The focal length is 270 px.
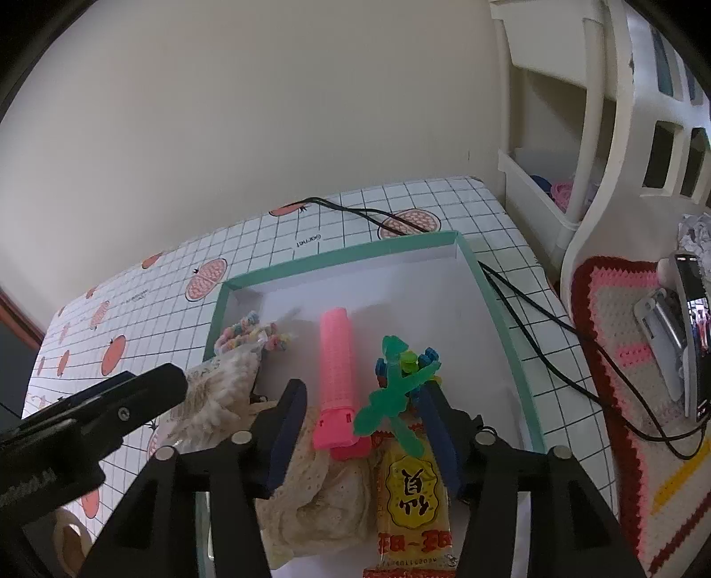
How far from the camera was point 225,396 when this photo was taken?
0.444 ft

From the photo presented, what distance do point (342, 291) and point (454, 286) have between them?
0.328ft

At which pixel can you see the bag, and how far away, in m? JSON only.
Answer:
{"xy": [222, 391], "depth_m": 0.138}

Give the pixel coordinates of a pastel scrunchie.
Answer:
(249, 331)

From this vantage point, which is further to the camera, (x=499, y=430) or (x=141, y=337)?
(x=141, y=337)

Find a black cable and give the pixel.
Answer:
(533, 307)

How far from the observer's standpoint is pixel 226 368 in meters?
0.15

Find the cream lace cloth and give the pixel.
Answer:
[325,489]

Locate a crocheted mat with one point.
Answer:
[622,356]

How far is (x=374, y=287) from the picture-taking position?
0.24 m

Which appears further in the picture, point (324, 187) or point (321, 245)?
point (324, 187)

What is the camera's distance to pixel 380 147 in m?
0.33

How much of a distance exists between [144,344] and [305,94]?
1.211ft

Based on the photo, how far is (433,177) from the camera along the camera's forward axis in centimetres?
36.9

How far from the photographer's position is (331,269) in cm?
26.4

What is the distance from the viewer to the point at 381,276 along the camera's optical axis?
0.816 feet

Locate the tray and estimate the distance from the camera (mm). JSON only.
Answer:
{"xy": [338, 262], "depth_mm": 263}

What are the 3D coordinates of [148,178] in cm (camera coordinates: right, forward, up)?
(-34.5, 30.3, 20.8)

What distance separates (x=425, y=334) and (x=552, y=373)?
0.11 metres

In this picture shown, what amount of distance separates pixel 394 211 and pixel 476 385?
22.0 centimetres

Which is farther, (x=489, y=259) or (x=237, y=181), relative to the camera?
(x=237, y=181)

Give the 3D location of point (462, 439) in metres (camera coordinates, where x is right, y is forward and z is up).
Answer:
(0.033, 0.076, -0.043)

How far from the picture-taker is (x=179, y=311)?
26.5cm
